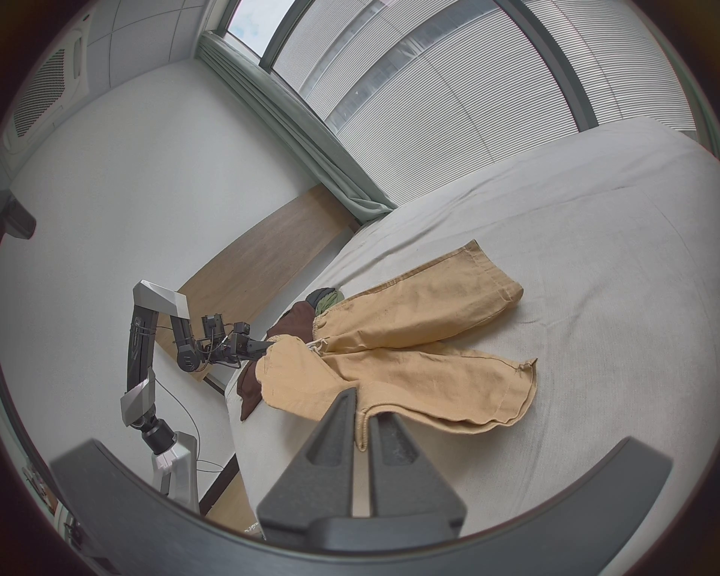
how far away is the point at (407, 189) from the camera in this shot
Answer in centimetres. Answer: 119.9 centimetres
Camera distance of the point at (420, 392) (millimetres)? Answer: 221 millimetres
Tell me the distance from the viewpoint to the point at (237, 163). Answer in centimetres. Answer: 101.8 centimetres
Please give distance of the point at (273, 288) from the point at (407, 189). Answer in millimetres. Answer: 1059 millimetres
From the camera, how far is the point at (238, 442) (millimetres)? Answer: 392 millimetres
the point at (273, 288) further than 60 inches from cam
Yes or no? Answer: no
